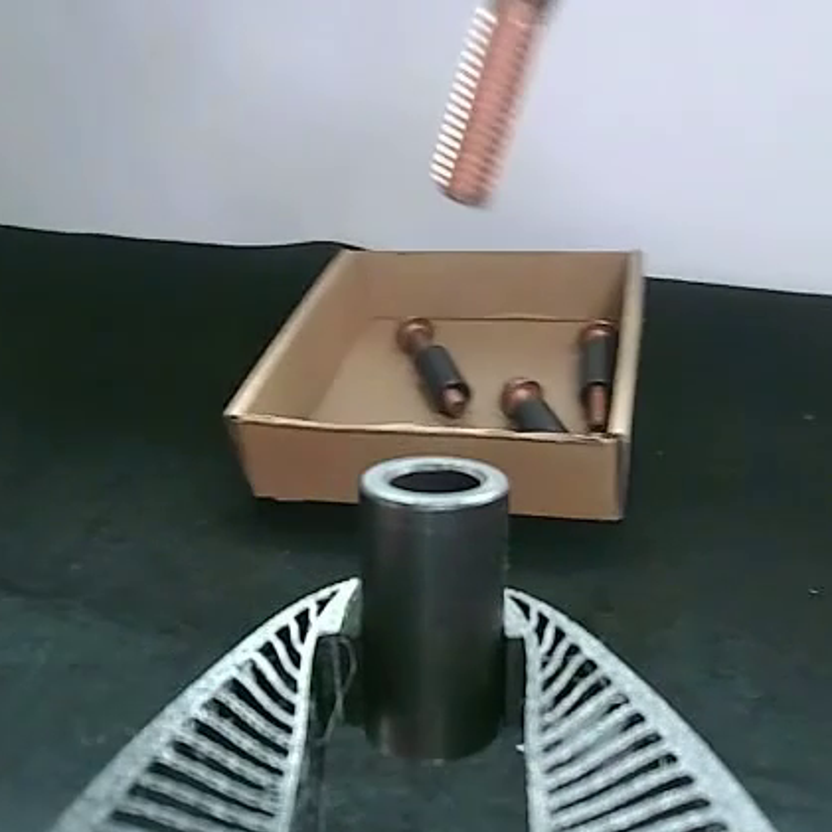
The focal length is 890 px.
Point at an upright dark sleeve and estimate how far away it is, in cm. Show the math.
Location: (435, 574)
Edge pixels: (423, 760), (438, 458)
Apparent size = √((438 - 423)² + (760 - 458)²) = 302 px
Actual size ≈ 4.2 cm
Distance from the camera = focal length · actual size / apparent size = 890 · 4.2 / 302 = 12.4 cm
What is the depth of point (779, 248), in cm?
47.0
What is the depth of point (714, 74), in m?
0.433
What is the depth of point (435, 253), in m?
0.477
